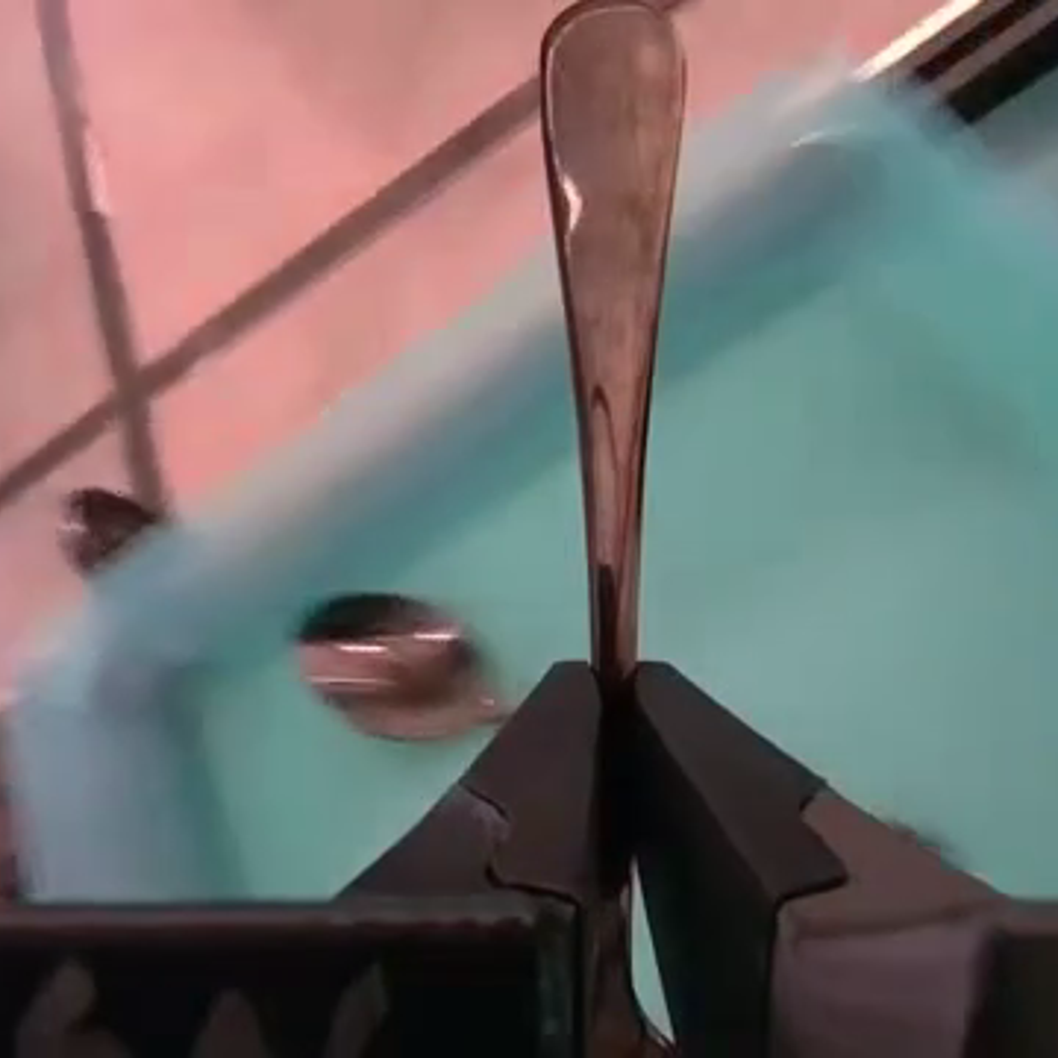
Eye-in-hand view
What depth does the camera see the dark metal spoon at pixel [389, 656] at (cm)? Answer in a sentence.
The dark metal spoon at pixel [389, 656] sits 26.5 centimetres from the camera.

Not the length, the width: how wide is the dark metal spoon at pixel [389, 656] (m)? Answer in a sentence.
The dark metal spoon at pixel [389, 656] has a width of 0.053 metres.

